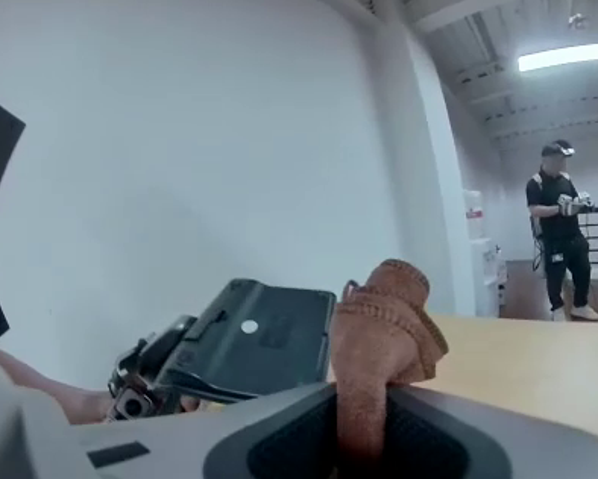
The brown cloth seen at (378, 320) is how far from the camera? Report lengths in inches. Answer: 3.6 in
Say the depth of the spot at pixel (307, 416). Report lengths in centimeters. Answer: 6.9 cm
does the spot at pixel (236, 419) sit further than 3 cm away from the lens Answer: Yes
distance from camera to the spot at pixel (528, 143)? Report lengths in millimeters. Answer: 3012 mm
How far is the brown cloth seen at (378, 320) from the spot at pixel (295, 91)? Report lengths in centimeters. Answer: 108.9 cm
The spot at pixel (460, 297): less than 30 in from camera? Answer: No
